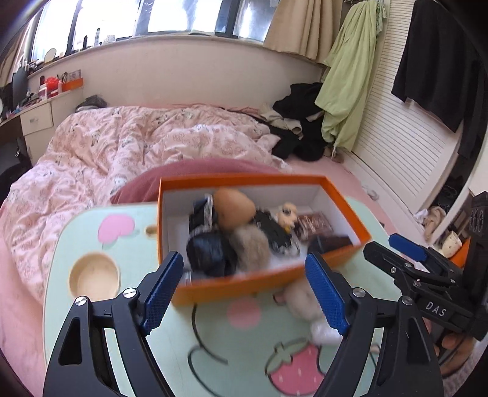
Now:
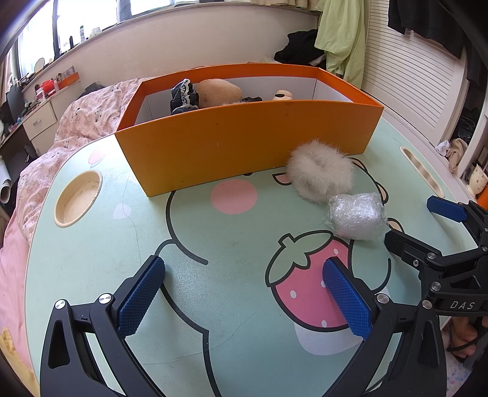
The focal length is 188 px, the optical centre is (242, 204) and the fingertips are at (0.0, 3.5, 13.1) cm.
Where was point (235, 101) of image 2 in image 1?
[249, 220]
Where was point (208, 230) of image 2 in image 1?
[227, 341]
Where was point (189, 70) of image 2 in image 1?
[210, 177]
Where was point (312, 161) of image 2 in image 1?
[304, 294]
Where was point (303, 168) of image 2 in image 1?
[297, 300]
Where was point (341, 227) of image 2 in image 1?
[316, 342]
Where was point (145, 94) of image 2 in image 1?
[164, 189]
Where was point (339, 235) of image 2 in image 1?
[314, 343]
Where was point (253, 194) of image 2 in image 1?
[258, 313]
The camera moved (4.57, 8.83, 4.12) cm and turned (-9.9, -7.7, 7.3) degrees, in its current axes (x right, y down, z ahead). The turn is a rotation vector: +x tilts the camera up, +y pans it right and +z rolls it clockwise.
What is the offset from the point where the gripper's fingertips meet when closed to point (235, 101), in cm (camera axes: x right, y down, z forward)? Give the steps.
In image 1: (249, 220)
Lens distortion: too large to triangulate
Depth by eye: about 18.1 cm
Right of the camera: about -0.8 cm
Down from the camera: about -11.2 cm
From the fingertips = (right, down, depth) - fingertips = (-0.8, -11.2, 18.1) - (0.0, 3.5, 13.1) = (-0.8, -14.7, 5.0) cm
Would the fingertips close on that exact spot? no
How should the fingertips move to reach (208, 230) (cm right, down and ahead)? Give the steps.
In image 1: (227, 341)
Lens distortion: too large to triangulate
Depth by eye: about 13.0 cm
Right of the camera = (x - centre x) * depth / focal length = (208 - 242) * 13.0 / 188 = -2.4 cm
Down from the camera = (y - centre y) * depth / focal length = (230 - 204) * 13.0 / 188 = 1.8 cm
From the fingertips = (right, down, depth) - fingertips = (-2.4, 1.8, 13.0) - (0.0, 3.5, 13.1) = (-2.4, -1.7, -0.1) cm
Would the fingertips close on that exact spot? maybe
